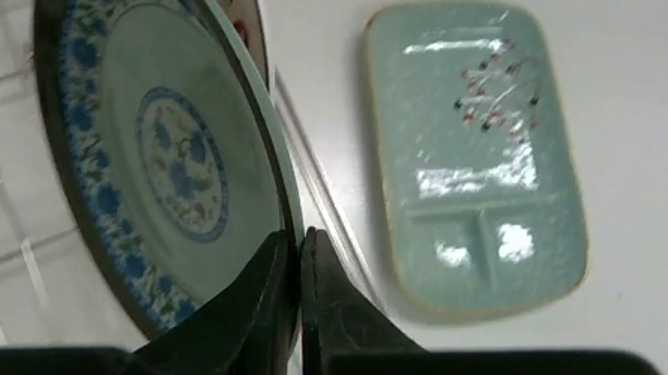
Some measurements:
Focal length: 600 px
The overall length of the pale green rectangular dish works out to 21.9 centimeters.
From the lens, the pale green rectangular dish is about 40.4 centimeters away.
